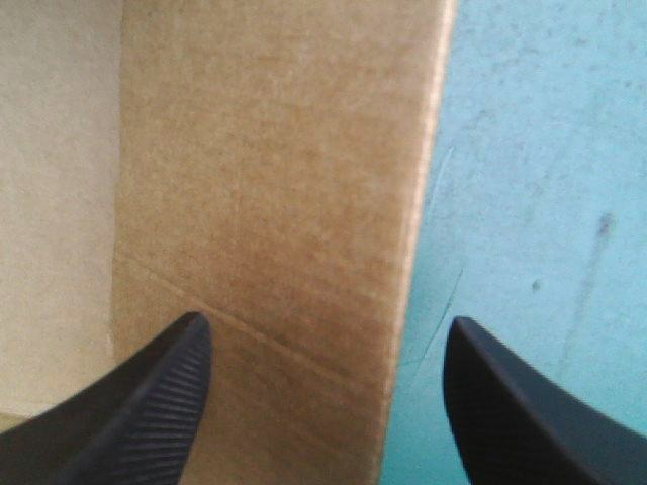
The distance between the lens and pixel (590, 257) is 21.3 centimeters.
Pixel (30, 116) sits 20.8 centimeters from the camera.
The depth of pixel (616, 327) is 21.4 centimeters.
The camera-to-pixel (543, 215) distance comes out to 21.3 centimeters.
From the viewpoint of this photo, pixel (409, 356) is 21.7 centimeters away.
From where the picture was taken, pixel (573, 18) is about 20.9 centimeters away.
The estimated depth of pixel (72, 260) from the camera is 21.1 centimeters.
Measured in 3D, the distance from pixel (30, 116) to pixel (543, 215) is 21.7 centimeters.
